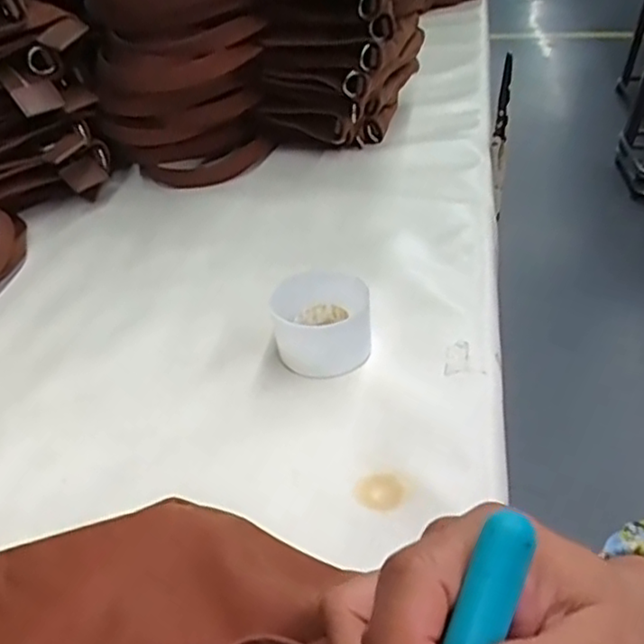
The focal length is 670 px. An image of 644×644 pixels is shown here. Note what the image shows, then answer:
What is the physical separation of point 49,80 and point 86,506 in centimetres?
37.7

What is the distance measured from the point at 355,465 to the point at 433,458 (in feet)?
0.135

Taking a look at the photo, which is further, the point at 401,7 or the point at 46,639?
the point at 401,7

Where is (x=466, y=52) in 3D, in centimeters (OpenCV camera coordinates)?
(19.9, -37.1, 92.3)

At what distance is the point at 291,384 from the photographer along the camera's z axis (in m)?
0.403

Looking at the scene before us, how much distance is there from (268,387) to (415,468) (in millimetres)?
103

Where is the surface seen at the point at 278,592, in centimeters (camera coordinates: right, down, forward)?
(-1.7, 10.4, 25.9)

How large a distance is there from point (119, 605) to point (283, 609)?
0.203 ft

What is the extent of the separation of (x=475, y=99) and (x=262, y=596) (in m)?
0.641

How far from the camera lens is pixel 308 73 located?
23.07 inches

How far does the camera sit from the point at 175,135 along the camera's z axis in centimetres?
61.1

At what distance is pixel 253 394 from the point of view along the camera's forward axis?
0.396 meters

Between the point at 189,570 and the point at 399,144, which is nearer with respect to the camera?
the point at 189,570

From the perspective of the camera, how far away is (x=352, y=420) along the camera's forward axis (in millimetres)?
376

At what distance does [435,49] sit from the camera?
0.983 meters

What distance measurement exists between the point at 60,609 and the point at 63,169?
424mm

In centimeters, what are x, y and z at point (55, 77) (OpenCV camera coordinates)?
(-22.1, -20.3, 55.6)

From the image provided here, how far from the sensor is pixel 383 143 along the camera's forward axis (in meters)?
0.673

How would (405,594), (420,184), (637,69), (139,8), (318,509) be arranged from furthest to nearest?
(637,69) → (420,184) → (139,8) → (318,509) → (405,594)

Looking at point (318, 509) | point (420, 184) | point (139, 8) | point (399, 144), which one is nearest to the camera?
point (318, 509)

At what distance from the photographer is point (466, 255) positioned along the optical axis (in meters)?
0.499

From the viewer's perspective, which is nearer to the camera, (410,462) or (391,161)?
(410,462)

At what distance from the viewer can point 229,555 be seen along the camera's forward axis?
27.1 cm
